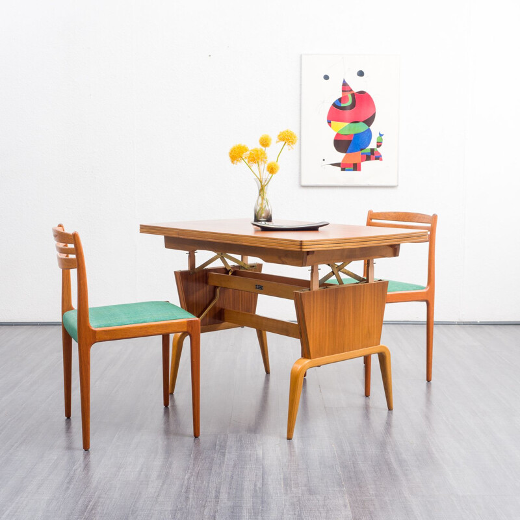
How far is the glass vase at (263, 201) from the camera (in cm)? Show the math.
Endpoints: (256, 179), (256, 222)
True size ≈ 18.5 cm
Size in pixels = 222 - 179 = 43 px
Focal length ≈ 600 px
Distance from the camera = focal length * true size / size in pixels = 600 * 18.5 / 43 = 258.1 cm
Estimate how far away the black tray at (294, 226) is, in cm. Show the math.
Endpoints: (251, 224), (328, 224)
True size ≈ 29.7 cm
Size in pixels = 328 - 251 = 77 px
Distance from the camera = focal length * true size / size in pixels = 600 * 29.7 / 77 = 231.4 cm
